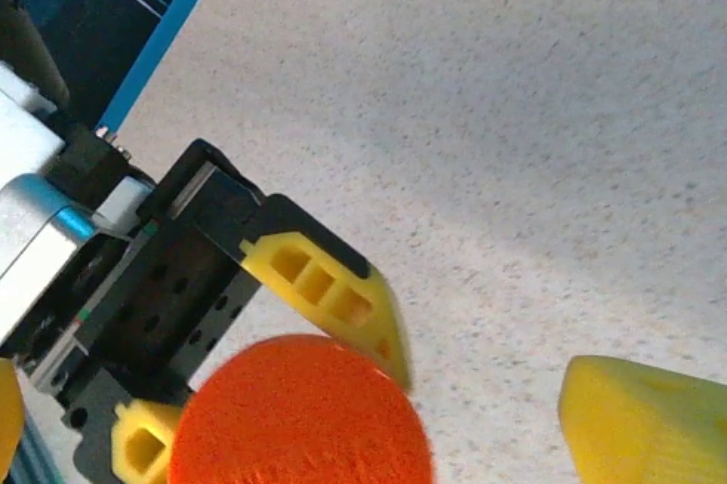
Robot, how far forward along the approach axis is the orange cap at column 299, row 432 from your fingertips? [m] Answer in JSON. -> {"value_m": 0.006}
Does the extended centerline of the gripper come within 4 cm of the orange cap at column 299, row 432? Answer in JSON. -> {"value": true}
